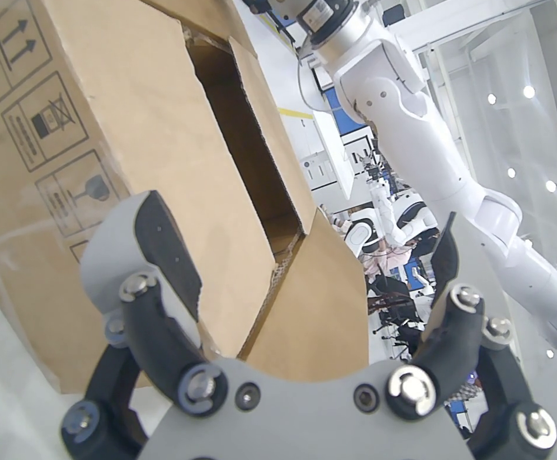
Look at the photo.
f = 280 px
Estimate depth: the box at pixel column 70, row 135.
13.3 cm

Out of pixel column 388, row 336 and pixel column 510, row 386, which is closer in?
Pixel column 510, row 386

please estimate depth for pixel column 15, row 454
19.8 cm

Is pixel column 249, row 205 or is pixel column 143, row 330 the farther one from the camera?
Pixel column 249, row 205

